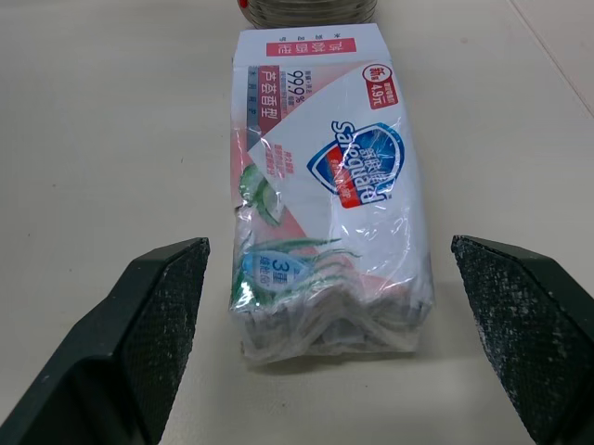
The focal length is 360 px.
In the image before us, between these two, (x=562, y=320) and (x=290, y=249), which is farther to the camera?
(x=290, y=249)

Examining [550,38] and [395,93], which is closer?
[395,93]

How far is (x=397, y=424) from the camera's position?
0.10 m

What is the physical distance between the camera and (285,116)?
12.1 cm

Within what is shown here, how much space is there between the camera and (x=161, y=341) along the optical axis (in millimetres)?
69

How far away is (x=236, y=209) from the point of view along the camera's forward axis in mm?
103

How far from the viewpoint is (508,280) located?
0.250 feet

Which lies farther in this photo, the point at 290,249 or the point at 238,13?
the point at 238,13

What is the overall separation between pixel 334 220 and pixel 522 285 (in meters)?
0.05

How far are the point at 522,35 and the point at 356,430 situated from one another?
0.22m

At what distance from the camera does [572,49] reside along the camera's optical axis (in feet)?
0.65

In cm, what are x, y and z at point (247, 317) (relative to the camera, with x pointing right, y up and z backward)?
(-1.2, -2.3, -8.8)

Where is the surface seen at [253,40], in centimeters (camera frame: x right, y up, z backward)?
(-1.8, 7.3, -14.3)

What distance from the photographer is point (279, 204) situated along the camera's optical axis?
10.3cm

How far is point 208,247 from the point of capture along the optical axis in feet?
0.35

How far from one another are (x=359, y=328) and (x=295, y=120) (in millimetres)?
68

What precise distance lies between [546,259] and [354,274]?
0.04 metres

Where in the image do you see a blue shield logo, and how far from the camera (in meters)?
[357, 167], 0.109 meters
